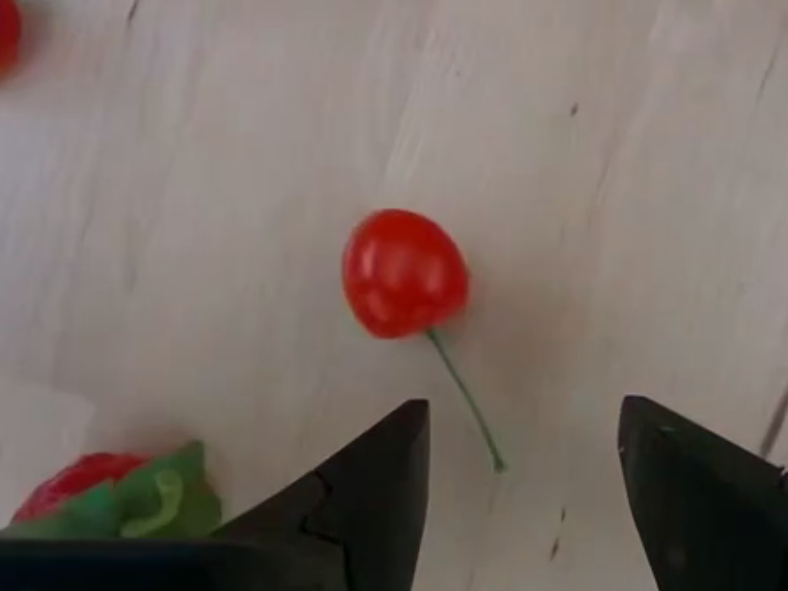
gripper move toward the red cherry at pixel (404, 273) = left: 0.8 inches, up: 1.1 inches and forward: 0.1 inches
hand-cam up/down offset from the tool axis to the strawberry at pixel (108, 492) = down: 0.3 inches
